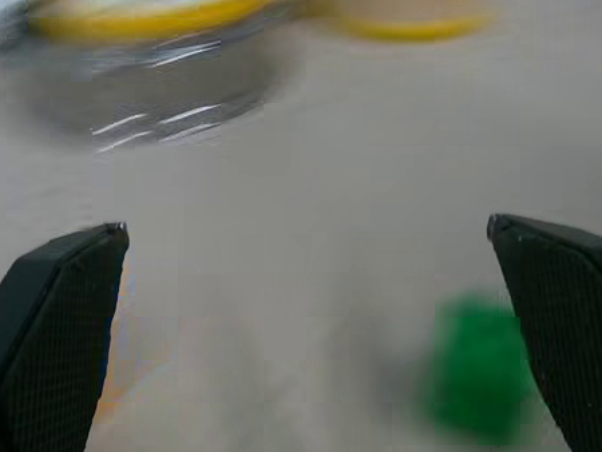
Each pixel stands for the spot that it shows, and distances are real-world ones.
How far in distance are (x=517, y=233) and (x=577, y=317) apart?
0.84 inches

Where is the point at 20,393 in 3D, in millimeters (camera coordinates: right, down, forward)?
(-32, 19, 59)

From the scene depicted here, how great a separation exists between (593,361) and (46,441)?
72 mm

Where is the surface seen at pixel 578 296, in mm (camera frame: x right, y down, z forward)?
(39, 10, 77)

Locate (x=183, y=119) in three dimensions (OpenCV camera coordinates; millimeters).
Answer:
(-78, -71, 347)

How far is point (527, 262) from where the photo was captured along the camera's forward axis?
9.2 cm

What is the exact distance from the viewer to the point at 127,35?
0.312 metres

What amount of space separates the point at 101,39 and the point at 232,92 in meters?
0.091

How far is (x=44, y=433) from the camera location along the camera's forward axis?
0.064 meters

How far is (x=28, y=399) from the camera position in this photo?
2.37 inches

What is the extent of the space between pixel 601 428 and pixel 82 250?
0.077 metres

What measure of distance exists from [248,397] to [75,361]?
0.124 meters

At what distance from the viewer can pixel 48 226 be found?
274 mm

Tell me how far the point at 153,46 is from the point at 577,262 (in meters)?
0.295

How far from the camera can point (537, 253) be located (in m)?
0.089

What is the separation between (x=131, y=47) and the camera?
0.314 metres

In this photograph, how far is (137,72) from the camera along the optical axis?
32.5cm

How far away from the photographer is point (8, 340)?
0.193 feet
